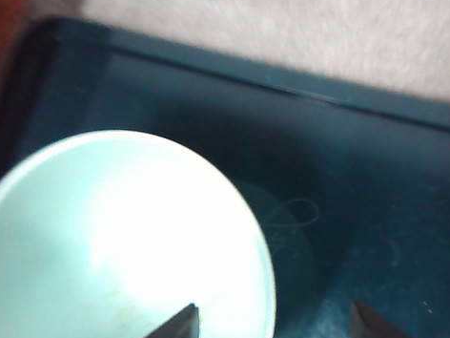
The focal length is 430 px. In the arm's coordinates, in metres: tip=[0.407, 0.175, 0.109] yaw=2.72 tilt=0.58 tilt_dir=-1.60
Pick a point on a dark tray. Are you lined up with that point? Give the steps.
Dark tray: pixel (399, 202)
Where the gripper would land: (311, 305)
Error right in the picture ≈ 0.038 m
Error up in the picture ≈ 0.044 m
Picture right, in the arm's axes = (cos(yaw), sin(yaw)) = (cos(2.72), sin(2.72)) = (-0.912, 0.409)
Picture up, in the arm's axes = (-sin(yaw), cos(yaw)) = (-0.409, -0.912)
Move = error right · picture right + error up · picture up = 0.038 · (-0.912, 0.409) + 0.044 · (-0.409, -0.912) = (-0.053, -0.025) m
Target = tip + move = (0.407, 0.175) + (-0.053, -0.025) = (0.354, 0.150) m
Length of the move = √((-0.053)² + (-0.025)²) = 0.059 m
Lined up (within 0.02 m)? 0.059 ≥ 0.02, so no
